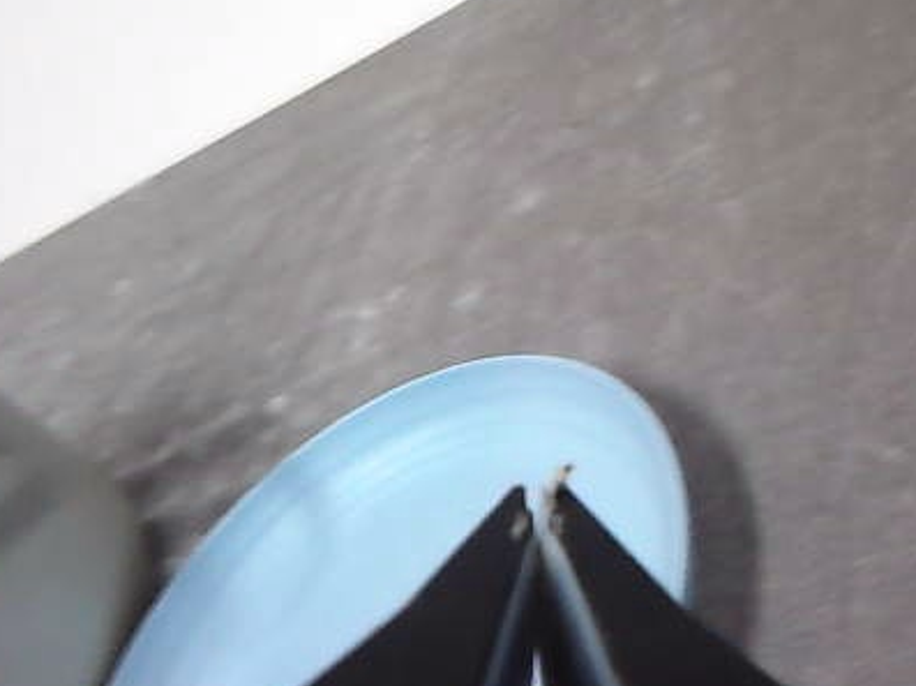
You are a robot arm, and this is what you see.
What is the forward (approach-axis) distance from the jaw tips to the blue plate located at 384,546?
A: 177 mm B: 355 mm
A: 177 mm
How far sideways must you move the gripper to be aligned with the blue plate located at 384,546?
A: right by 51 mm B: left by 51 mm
B: left by 51 mm
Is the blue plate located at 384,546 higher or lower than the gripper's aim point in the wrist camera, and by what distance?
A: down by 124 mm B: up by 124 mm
A: down by 124 mm
